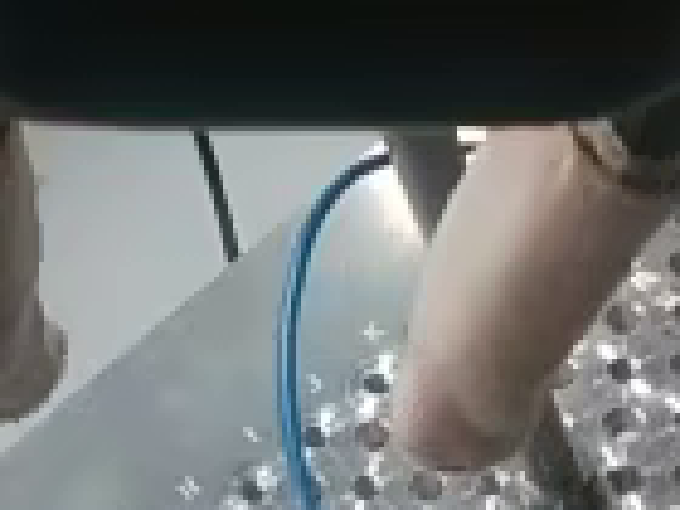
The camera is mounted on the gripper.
Question: Please report the distance between the lens and the surface at (x=123, y=376). In centimeters, please. Digits only.
Answer: 38.6

Question: Tell me how far it is between the thin metal post seen at (x=561, y=468) and the surface at (x=99, y=289). In centimeters, please. Digits only.
Answer: 108.3

Question: Depth reading at the surface at (x=99, y=289) in centimeters? Digits only.
Answer: 136.9

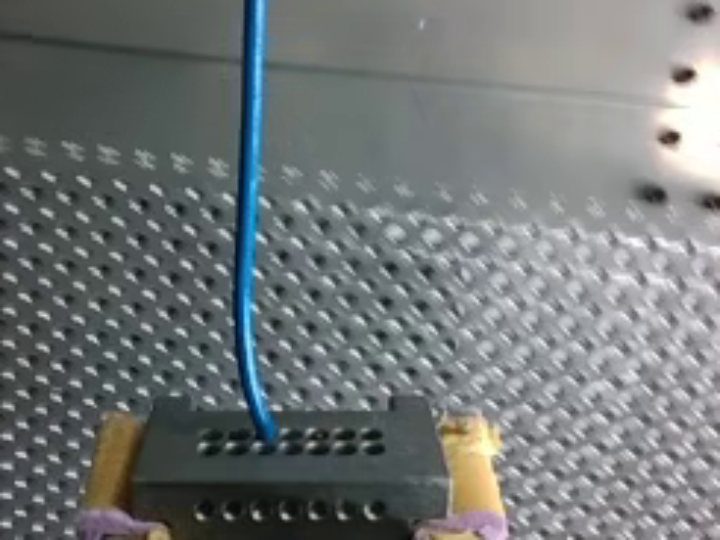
Question: Please report the distance between the lens and the surface at (x=424, y=377). In centimeters, please. Digits only.
Answer: 50.7

Question: Tell me how far it is between the surface at (x=424, y=377) and the surface at (x=177, y=385). In centimeters, please. Digits only.
Answer: 14.3

Question: Depth reading at the surface at (x=177, y=385) in centimeters? Digits only.
Answer: 50.7

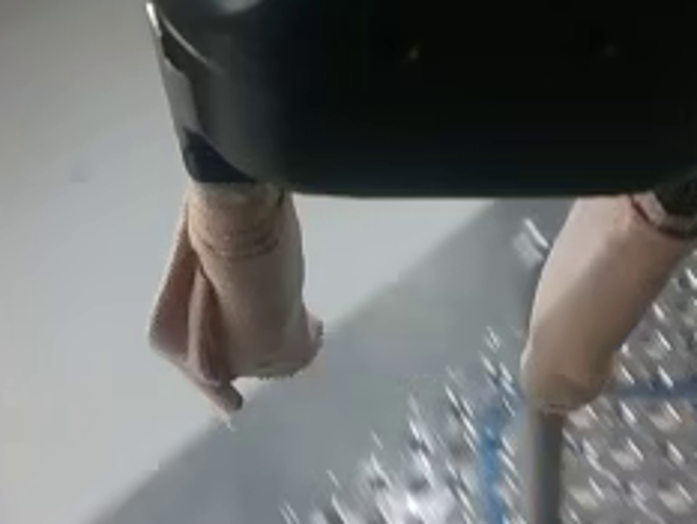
Question: Please report the distance between the lens and the surface at (x=61, y=193). In centimeters, please. Digits only.
Answer: 138.0

Question: Tell me how far it is between the surface at (x=118, y=342) and the surface at (x=61, y=193). In centimeters, please. Digits only.
Answer: 29.2

Question: Depth reading at the surface at (x=1, y=226) in centimeters? Digits only.
Answer: 135.9

